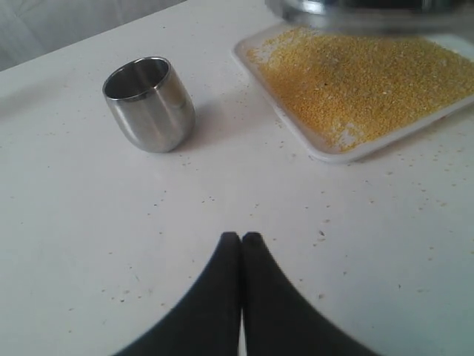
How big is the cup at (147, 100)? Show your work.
True span ≈ 9.6 cm
Edge pixels: (127, 63), (174, 146)
Span in the image = √((174 - 127)² + (146 - 63)²) = 95 px
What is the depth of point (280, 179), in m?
0.31
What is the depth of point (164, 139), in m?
0.35
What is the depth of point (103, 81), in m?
0.52
